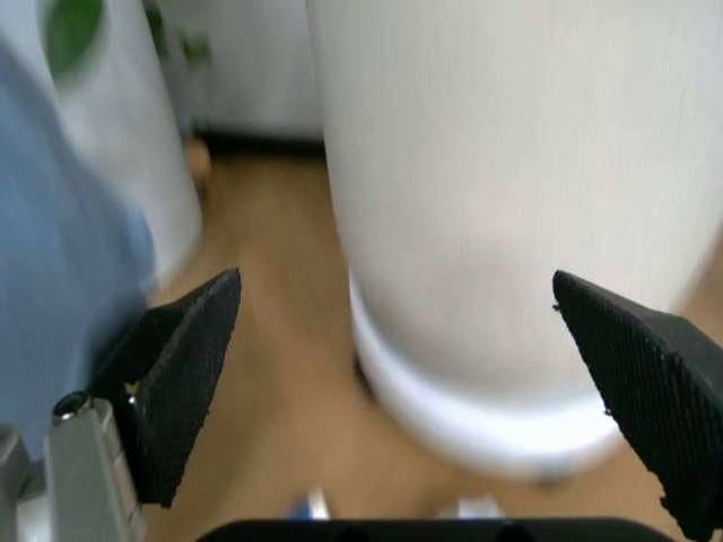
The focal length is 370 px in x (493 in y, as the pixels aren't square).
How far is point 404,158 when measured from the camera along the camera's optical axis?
0.267m

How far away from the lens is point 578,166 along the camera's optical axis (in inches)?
8.63

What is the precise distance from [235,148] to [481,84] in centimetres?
93.5

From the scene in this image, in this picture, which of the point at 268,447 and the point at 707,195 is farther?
the point at 268,447

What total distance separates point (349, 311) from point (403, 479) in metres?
0.230

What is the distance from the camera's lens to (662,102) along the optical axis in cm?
19.7

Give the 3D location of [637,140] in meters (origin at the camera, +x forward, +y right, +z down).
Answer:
(0.208, 0.161, -0.058)

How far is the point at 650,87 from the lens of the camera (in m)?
0.193

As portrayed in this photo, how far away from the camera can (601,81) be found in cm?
19.4

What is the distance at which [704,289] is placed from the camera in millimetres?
560

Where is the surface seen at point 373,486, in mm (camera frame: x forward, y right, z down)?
(441, 18, 193)

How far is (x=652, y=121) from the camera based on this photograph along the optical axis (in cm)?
20.3

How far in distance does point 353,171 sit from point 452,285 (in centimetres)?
11.1

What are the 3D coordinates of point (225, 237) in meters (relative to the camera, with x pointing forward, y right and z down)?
(0.772, -0.282, -0.058)

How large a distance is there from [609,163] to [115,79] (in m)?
0.671

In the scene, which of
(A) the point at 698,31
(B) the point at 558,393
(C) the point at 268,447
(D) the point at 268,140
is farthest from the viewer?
(D) the point at 268,140

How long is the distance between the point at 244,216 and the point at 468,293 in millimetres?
635

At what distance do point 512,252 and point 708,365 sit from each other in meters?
0.192

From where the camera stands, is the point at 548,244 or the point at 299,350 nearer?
the point at 548,244

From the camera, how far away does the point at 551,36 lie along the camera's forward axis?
188mm

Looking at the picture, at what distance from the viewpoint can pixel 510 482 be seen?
1.405ft

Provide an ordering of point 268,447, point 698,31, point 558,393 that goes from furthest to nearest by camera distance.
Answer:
point 268,447, point 558,393, point 698,31

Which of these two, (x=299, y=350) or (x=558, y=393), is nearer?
(x=558, y=393)
